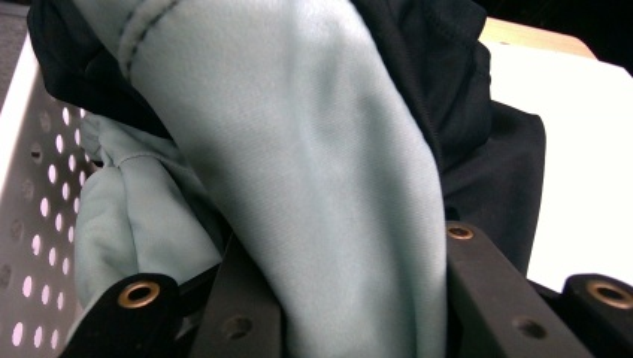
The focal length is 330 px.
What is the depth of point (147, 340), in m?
0.053
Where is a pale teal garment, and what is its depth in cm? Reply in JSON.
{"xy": [257, 75], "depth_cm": 5.5}
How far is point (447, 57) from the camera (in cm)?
10.2
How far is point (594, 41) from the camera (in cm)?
106.0
